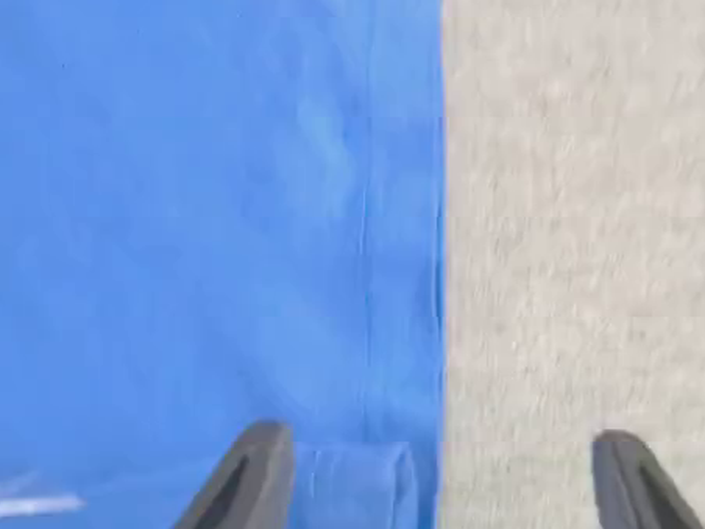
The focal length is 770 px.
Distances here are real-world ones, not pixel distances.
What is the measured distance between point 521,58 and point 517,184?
35 millimetres

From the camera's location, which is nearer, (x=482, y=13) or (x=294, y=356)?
(x=294, y=356)

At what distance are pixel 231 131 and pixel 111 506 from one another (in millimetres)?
94

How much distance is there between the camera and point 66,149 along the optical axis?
201 mm

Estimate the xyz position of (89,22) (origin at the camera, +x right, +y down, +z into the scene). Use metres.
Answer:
(-0.067, -0.062, 0.215)

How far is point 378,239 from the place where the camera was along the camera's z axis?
0.185 metres

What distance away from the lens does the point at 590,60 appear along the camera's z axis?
198mm

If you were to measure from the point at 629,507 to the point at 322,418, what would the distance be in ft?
0.312

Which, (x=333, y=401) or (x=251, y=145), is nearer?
(x=333, y=401)

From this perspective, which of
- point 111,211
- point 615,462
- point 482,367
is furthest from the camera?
point 111,211

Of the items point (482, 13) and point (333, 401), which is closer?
point (333, 401)

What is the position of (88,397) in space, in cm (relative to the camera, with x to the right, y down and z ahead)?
(-6.1, 3.1, 18.0)

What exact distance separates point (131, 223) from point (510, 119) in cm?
9.5

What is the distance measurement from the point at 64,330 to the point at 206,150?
0.180 ft

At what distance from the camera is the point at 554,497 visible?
163mm

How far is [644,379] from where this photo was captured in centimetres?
16.9

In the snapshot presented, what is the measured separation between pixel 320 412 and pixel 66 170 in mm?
88

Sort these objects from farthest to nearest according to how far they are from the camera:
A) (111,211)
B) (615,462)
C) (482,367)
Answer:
(111,211)
(482,367)
(615,462)

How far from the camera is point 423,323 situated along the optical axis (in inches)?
6.98

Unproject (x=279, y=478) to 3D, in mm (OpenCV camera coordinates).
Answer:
(-9, 27, 95)

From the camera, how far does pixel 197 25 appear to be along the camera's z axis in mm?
211

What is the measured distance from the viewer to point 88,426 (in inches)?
7.00

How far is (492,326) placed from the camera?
17.6 cm
